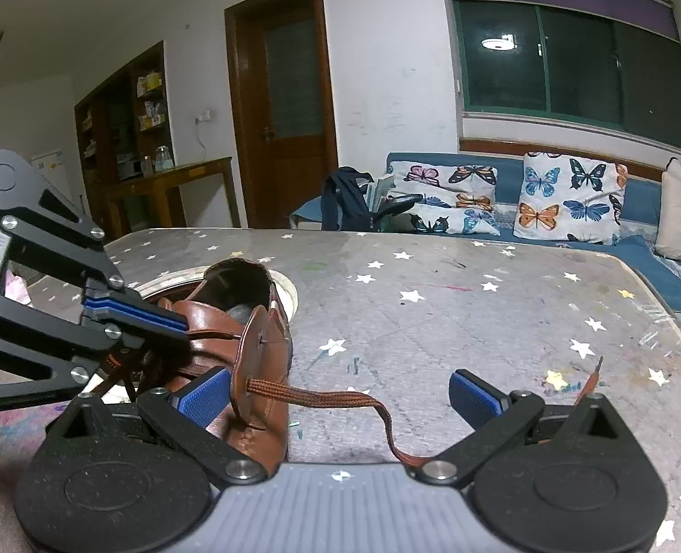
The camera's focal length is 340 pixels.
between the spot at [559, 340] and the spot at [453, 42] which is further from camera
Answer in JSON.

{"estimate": "spot at [453, 42]"}

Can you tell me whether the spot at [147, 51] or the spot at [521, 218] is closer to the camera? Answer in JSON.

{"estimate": "spot at [521, 218]"}

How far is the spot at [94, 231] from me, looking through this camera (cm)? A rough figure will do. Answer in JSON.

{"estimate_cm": 13}

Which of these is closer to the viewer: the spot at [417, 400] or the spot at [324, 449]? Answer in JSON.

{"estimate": "spot at [324, 449]"}

